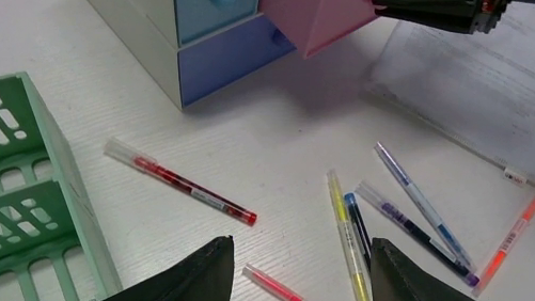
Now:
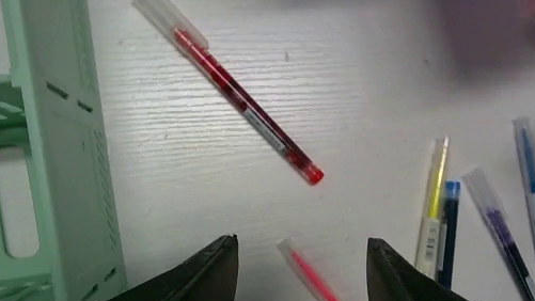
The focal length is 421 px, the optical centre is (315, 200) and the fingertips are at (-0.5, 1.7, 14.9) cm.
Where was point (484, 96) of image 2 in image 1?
[346, 139]
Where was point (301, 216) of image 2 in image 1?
[251, 247]
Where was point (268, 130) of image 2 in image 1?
[210, 198]
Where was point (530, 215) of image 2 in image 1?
[412, 199]
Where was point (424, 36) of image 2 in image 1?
[293, 118]
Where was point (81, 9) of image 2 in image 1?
[74, 163]
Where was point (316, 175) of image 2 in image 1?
[252, 216]
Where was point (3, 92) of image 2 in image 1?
[46, 190]
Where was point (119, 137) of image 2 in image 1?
[111, 234]
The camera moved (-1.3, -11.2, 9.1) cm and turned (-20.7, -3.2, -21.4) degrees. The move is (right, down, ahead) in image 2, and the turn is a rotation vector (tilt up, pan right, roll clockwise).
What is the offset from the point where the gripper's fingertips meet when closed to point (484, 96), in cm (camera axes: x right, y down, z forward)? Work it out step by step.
Match in image 1: (346, 139)
Lens distortion: small
Without the rotation = (346, 139) rotated by (20.7, 3.2, 21.4) degrees = (428, -6)
Disparity in y = -6 - 96 = -102 px
Pixels from centre = -6 - 200 = -206 px
Depth = (focal length × move down - pixels from centre × move ahead) / disparity = (421 × (-11.2) - (-206) × 9.1) / (-102) = (-4715.2 - (-1874.6)) / (-102) = -2840.6 / (-102) = 27.8 cm
Right of the camera = (x - centre x) × depth / focal length = (484 - 315) × 27.8 / 421 = 11.2 cm
Down from the camera = (y - centre y) × depth / focal length = (96 - 200) × 27.8 / 421 = -6.9 cm
From the fingertips = (right, down, depth) - fingertips = (11.2, -6.9, 27.8) - (-0.5, 1.7, 14.9) = (11.7, -8.6, 12.9) cm
Between the fingers? no
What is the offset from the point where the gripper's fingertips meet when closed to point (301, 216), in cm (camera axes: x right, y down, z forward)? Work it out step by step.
Match in image 1: (251, 247)
Lens distortion: small
Without the rotation = (251, 247) rotated by (20.7, 3.2, 21.4) degrees = (289, 73)
Disparity in y = 73 - 216 = -143 px
Pixels from centre = 73 - 200 = -127 px
Depth = (focal length × move down - pixels from centre × move ahead) / disparity = (421 × (-11.2) - (-127) × 9.1) / (-143) = (-4715.2 - (-1155.7)) / (-143) = -3559.5 / (-143) = 24.9 cm
Right of the camera = (x - centre x) × depth / focal length = (301 - 315) × 24.9 / 421 = -0.8 cm
Down from the camera = (y - centre y) × depth / focal length = (216 - 200) × 24.9 / 421 = 0.9 cm
From the fingertips = (right, down, depth) - fingertips = (-0.8, 0.9, 24.9) - (-0.5, 1.7, 14.9) = (-0.3, -0.8, 10.0) cm
Between the fingers? no
